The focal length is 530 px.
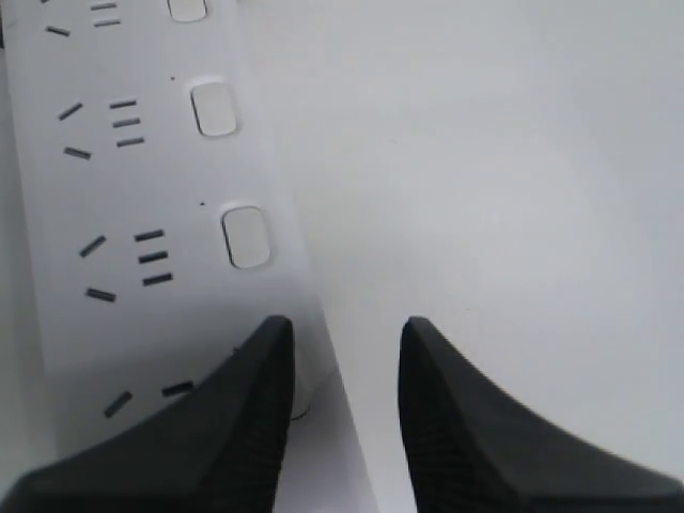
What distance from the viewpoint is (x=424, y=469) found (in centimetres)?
9.4

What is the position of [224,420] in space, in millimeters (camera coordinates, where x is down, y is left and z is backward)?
(25, 16, -73)

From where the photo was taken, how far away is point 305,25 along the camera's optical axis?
0.203 metres

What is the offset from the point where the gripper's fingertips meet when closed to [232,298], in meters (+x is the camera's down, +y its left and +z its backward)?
(-0.018, 0.029, -0.013)

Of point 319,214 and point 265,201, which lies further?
point 319,214

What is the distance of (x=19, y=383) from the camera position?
0.151 metres

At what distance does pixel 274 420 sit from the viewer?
9.5 centimetres

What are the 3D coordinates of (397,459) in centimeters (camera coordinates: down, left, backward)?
(6.7, -1.7, -16.0)

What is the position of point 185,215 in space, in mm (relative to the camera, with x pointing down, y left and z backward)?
(-6, 41, -140)

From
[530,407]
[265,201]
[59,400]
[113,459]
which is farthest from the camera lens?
[530,407]

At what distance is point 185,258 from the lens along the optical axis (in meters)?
0.135

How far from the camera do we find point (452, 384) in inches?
3.39

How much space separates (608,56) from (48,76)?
208 mm

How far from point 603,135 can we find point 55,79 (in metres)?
0.192

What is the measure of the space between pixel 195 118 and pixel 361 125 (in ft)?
0.216

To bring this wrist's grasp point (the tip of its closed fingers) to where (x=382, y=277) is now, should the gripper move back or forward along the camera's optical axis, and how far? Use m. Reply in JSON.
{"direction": "forward", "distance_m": 0.057}

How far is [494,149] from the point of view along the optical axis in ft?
0.654

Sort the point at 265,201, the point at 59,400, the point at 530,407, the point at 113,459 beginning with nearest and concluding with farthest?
1. the point at 113,459
2. the point at 59,400
3. the point at 265,201
4. the point at 530,407

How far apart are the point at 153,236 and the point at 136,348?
0.094 feet

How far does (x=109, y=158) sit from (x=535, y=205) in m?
0.144

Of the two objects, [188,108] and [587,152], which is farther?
[587,152]

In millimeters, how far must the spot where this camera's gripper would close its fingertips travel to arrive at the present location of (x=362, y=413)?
48

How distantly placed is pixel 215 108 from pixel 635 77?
17.3 centimetres

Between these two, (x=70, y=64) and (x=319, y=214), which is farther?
(x=319, y=214)

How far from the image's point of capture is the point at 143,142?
0.478 feet

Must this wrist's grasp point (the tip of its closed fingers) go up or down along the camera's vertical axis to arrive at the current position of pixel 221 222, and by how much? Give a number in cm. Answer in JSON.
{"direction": "up", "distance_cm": 3.8}

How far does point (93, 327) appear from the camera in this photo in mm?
124
